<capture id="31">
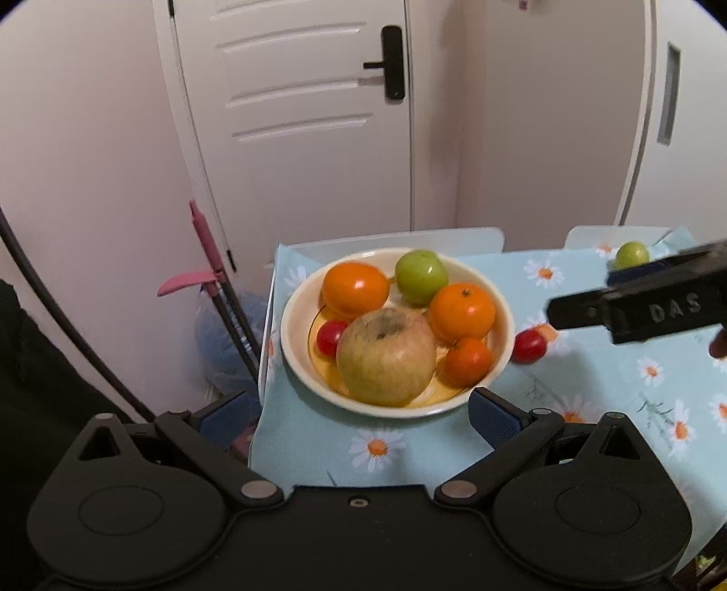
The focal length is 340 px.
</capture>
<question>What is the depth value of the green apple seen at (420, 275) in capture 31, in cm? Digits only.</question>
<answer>30.5</answer>
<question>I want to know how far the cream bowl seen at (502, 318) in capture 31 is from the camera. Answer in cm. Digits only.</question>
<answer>27.7</answer>
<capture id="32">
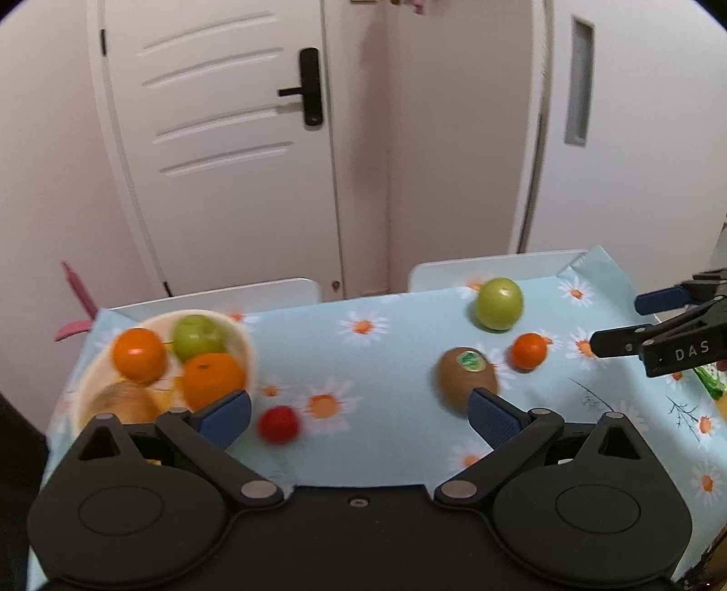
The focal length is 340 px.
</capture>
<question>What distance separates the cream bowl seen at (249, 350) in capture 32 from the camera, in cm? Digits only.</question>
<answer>28.8</answer>
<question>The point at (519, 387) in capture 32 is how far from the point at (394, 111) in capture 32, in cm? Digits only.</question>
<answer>95.1</answer>
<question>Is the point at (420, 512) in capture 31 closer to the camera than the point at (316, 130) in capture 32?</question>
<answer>yep</answer>
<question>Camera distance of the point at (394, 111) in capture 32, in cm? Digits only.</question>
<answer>92.2</answer>
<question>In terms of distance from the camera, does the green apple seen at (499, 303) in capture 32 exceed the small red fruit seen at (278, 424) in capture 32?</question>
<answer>yep</answer>
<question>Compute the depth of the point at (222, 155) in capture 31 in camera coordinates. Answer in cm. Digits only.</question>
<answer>104.7</answer>
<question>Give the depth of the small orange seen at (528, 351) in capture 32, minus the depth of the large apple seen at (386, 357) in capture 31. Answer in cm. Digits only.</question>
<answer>7.1</answer>
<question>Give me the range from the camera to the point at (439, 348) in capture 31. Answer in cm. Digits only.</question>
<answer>29.2</answer>
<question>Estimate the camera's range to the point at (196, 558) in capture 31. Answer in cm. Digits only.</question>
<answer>3.9</answer>
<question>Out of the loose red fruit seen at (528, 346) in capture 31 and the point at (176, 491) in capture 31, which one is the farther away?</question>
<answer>loose red fruit seen at (528, 346) in capture 31</answer>
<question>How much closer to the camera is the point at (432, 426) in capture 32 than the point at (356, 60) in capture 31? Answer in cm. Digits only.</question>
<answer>61.3</answer>
